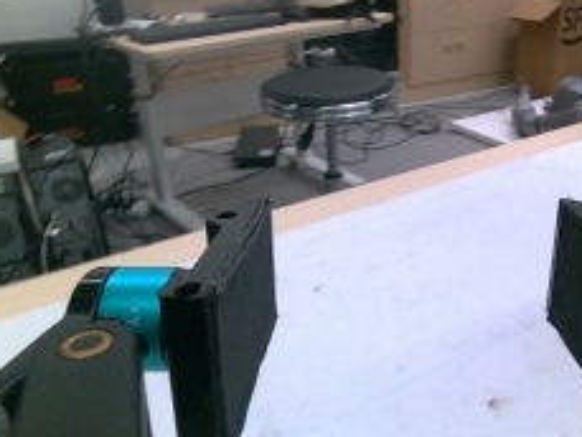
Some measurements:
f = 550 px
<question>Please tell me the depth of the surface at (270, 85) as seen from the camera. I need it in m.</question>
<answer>1.293 m</answer>
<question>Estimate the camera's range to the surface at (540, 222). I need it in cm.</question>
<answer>46.3 cm</answer>
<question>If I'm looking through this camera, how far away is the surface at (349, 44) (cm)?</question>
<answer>285.6 cm</answer>
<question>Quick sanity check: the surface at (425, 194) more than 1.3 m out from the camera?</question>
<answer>no</answer>
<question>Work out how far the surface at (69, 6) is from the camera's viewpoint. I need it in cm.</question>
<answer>278.7 cm</answer>
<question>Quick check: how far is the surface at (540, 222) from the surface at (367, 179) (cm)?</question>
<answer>169.3 cm</answer>
